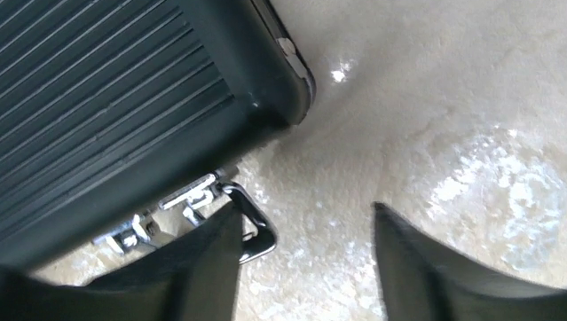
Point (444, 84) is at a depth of 150 mm.
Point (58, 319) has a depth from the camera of 48 mm.
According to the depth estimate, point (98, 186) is 119 mm from the camera.
